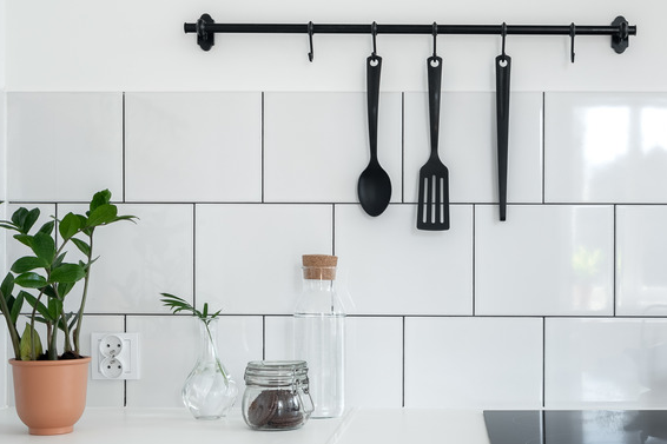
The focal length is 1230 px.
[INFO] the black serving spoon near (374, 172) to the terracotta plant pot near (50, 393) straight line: 68 centimetres
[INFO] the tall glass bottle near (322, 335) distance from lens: 217 centimetres
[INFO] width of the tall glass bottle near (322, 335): 9 centimetres
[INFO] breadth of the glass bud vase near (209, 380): 8 centimetres
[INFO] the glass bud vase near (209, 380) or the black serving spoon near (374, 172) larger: the black serving spoon
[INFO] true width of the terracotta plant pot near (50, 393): 12 centimetres
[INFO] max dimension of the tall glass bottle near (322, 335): 29 centimetres
